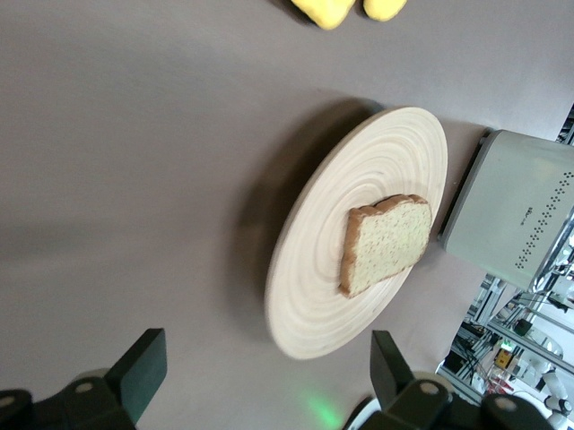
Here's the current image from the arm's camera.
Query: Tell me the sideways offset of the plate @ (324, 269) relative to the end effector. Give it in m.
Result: Right 0.046 meters.
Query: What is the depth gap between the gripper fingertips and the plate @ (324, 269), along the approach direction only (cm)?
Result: About 20.5 centimeters.
